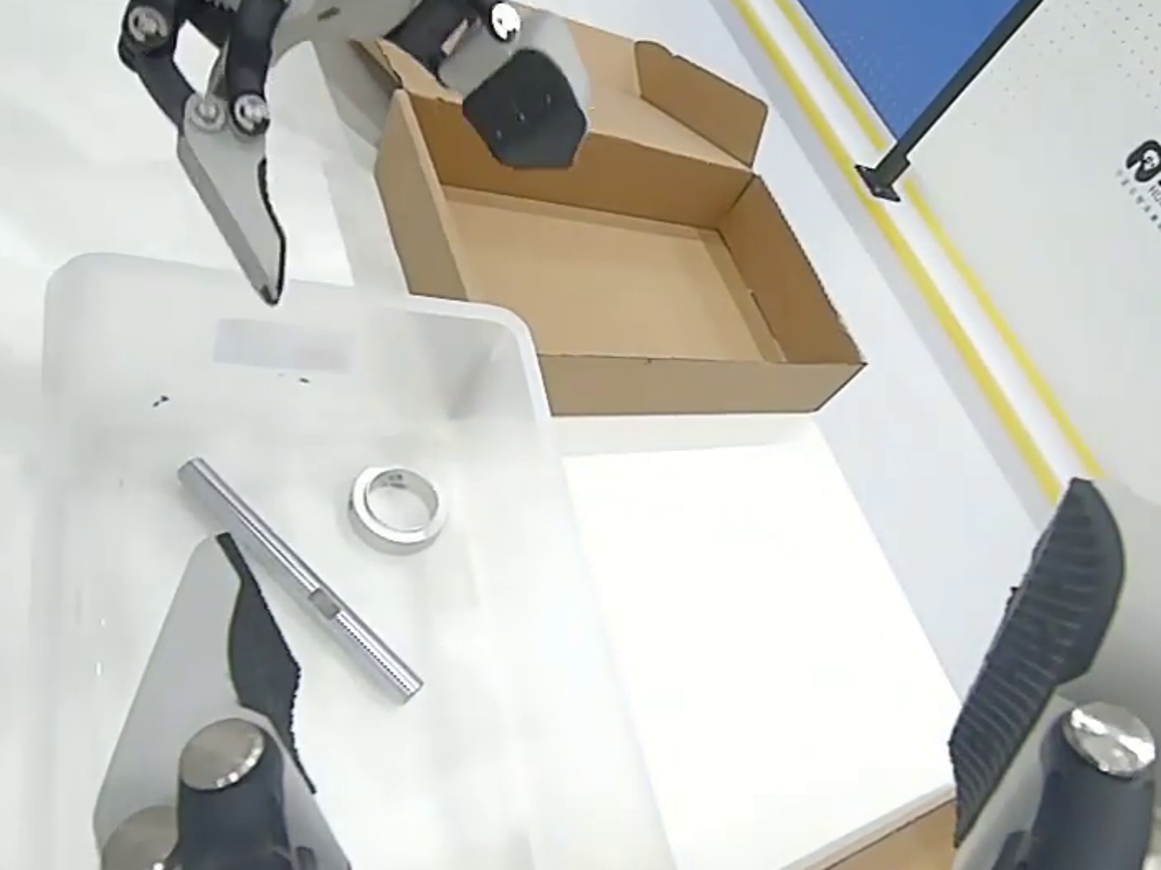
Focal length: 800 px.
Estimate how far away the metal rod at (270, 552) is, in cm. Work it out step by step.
Physical size ≈ 14.6 cm
Edge pixels: (183, 465), (413, 695)
Apparent size = √((413 − 183)² + (695 − 465)²) = 325 px
Distance from the camera = focal length × physical size / apparent size = 800 × 14.6 / 325 = 35.9 cm
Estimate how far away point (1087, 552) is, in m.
0.090
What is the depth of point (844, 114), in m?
2.228
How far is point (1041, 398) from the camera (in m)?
1.943
